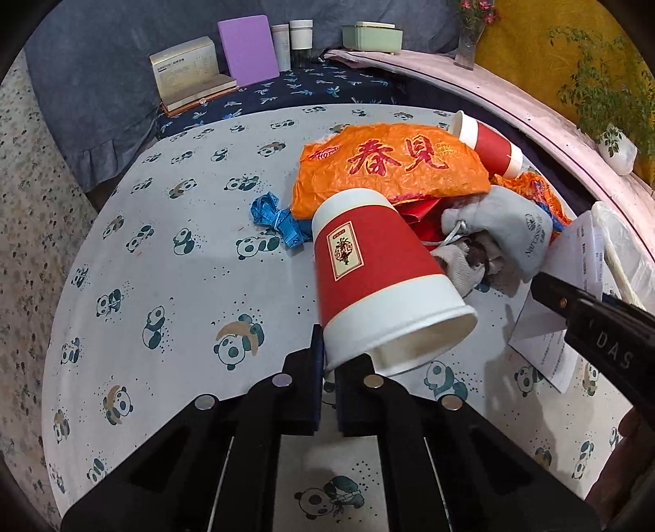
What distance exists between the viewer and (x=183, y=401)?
0.121 m

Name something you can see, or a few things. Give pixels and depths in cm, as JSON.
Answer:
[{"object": "round table", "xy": [164, 287], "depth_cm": 16.9}]

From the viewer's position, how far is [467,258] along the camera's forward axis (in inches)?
5.52

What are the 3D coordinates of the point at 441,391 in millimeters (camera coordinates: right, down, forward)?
(67, 75, 126)

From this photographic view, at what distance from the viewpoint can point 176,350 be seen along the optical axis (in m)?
0.140

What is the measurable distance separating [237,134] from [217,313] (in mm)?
278

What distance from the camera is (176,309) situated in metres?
0.158

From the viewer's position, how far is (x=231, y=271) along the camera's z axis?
17.6 centimetres

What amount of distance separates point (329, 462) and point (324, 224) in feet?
0.429

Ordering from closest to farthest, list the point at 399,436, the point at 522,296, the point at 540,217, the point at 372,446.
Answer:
the point at 399,436, the point at 372,446, the point at 540,217, the point at 522,296

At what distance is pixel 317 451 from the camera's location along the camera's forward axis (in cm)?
11.0

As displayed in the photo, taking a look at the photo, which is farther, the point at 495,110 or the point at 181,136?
the point at 495,110

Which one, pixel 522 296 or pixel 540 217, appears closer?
pixel 540 217

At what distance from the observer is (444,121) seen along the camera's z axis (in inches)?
13.41

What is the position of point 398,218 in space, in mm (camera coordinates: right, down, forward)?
(36, -24, 123)

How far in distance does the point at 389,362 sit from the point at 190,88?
822 mm

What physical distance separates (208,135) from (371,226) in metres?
0.352

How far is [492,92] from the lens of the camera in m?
0.392
